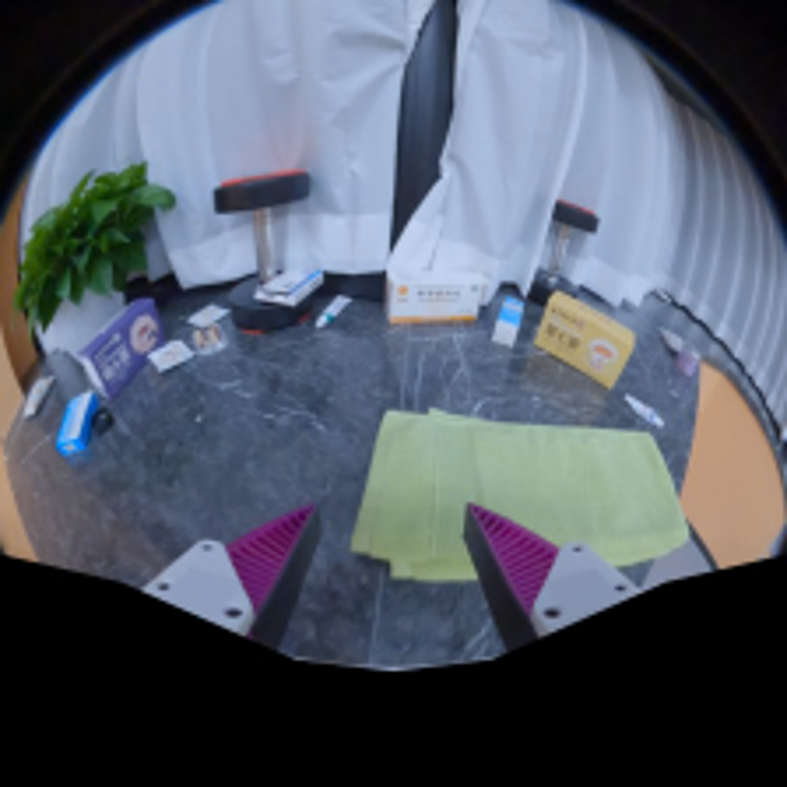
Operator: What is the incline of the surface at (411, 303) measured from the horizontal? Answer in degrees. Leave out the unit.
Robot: 85
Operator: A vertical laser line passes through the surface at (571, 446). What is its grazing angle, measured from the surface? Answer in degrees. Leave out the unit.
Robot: 85
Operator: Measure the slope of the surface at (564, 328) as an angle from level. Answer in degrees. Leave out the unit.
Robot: 88
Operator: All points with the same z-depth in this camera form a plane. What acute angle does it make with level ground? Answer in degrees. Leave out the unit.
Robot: 47
